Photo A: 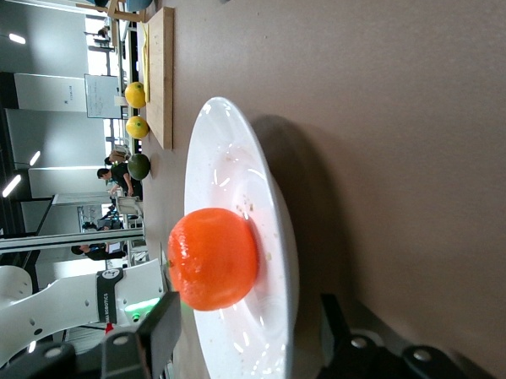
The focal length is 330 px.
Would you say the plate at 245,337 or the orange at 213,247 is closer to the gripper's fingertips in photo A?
the orange
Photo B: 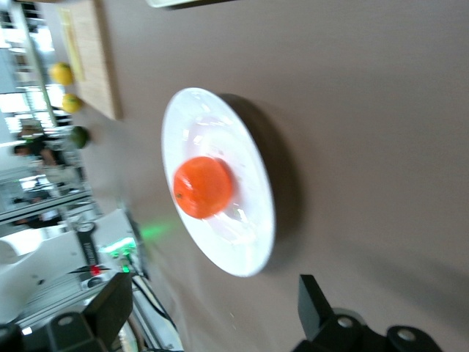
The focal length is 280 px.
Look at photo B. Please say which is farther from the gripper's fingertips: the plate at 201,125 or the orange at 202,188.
the plate
